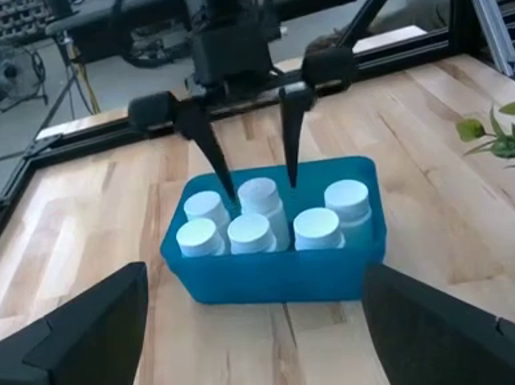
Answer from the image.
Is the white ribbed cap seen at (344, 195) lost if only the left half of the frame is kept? yes
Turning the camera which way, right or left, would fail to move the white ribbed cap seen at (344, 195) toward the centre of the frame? left
